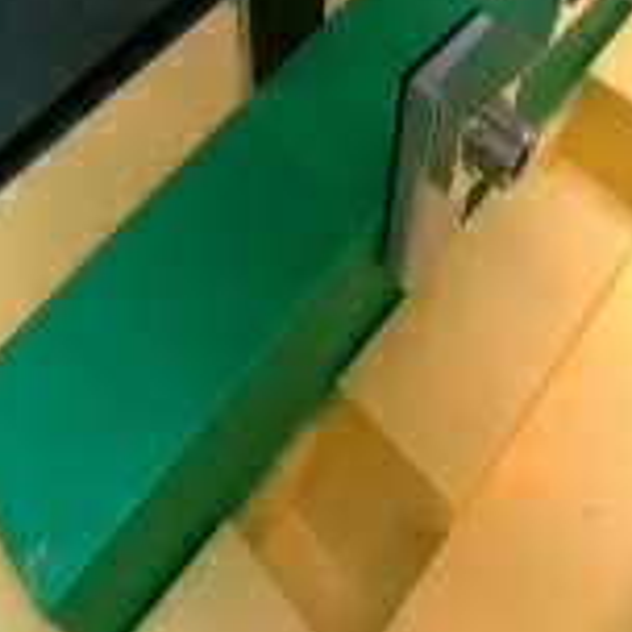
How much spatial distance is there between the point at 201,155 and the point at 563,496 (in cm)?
9.4

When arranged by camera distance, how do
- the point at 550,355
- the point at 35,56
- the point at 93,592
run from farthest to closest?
the point at 35,56 → the point at 550,355 → the point at 93,592

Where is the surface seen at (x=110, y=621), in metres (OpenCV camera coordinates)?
(-0.037, 0.041, 0.115)

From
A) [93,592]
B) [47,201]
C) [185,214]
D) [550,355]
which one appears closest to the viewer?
[93,592]

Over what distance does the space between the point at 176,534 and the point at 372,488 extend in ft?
0.183

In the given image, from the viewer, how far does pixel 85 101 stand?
26.8 cm

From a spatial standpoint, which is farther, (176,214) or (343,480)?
(343,480)

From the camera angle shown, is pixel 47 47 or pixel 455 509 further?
pixel 47 47

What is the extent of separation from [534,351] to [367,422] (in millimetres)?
39

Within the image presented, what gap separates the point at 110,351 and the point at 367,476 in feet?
0.235

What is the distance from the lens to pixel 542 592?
5.24 inches

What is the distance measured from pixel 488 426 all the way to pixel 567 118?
87mm

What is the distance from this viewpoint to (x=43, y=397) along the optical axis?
110mm

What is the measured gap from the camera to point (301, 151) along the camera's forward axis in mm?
131

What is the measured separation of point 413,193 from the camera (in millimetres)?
115

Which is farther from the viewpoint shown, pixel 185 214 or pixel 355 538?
pixel 355 538

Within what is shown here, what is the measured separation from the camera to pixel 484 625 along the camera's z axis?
0.131m

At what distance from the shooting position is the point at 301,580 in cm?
15.2

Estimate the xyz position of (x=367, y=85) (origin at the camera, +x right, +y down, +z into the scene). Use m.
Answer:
(0.011, -0.037, 0.138)

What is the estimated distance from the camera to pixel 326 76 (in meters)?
0.140

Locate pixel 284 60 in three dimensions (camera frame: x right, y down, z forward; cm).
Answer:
(-0.7, -4.2, 14.2)

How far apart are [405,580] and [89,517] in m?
0.078

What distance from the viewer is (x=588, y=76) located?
0.183 meters
